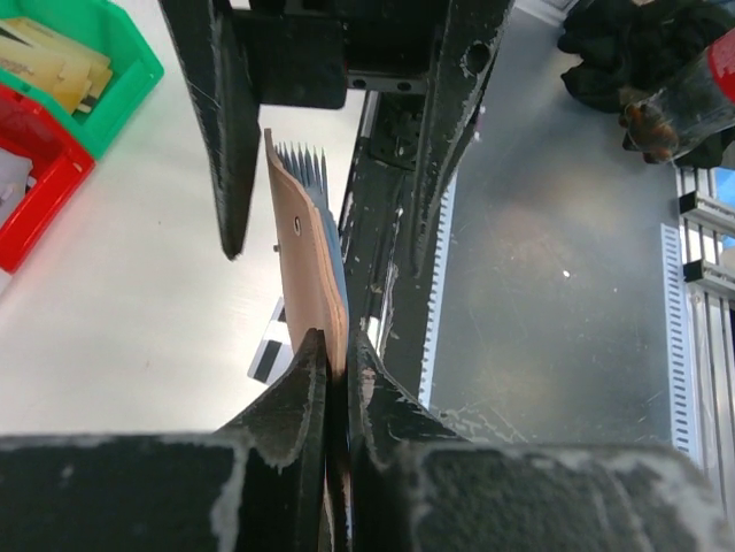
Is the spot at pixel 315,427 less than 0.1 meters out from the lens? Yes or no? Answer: yes
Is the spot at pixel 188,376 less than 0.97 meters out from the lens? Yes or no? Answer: yes
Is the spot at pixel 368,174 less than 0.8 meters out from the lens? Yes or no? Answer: yes
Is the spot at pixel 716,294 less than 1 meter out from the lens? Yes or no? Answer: yes
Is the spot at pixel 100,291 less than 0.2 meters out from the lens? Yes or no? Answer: no
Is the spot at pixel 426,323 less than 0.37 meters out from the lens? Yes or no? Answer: no
